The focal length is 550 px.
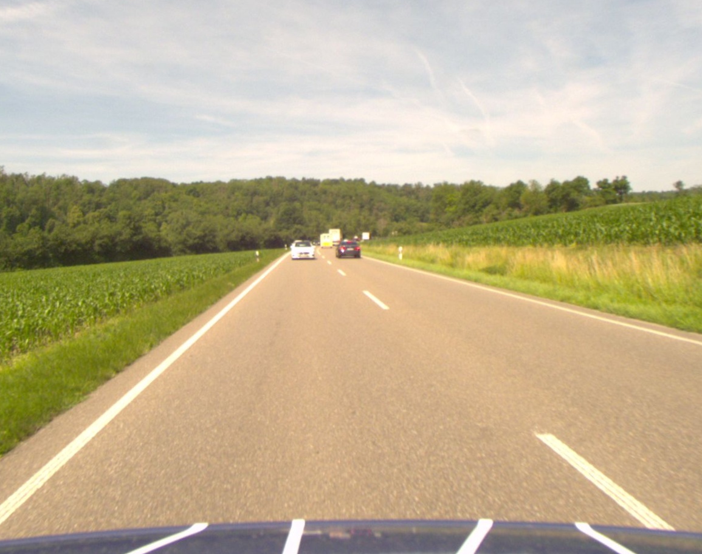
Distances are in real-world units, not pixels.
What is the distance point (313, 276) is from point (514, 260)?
8.55 metres

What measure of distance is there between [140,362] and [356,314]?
5591 mm

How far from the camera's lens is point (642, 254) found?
59.7 feet

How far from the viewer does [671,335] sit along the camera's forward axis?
9450 mm

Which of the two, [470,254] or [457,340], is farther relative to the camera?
[470,254]

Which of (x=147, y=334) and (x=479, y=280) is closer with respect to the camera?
(x=147, y=334)

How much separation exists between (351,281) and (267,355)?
1306 cm

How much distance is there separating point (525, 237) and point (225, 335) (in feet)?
77.6

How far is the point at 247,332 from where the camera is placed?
395 inches

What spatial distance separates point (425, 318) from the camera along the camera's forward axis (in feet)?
37.8

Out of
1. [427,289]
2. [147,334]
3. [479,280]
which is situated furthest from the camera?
[479,280]

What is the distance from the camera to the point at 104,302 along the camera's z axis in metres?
17.3

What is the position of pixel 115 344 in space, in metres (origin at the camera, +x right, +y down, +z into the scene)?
(-3.82, 1.07, 8.64)

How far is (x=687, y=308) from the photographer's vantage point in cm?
1190

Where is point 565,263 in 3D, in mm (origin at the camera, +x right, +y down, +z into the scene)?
(7292, -494, 20008)

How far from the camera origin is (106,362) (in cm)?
708

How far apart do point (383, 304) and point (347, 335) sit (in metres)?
4.29

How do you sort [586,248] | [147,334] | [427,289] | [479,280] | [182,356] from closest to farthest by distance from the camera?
[182,356] → [147,334] → [427,289] → [479,280] → [586,248]

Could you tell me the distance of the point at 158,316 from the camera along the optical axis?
11706mm

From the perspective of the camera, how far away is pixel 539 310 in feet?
41.2

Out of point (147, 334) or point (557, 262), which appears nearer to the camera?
point (147, 334)

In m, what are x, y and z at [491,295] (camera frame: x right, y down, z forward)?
(3.74, 0.48, 15.69)

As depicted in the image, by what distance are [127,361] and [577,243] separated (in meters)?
20.3
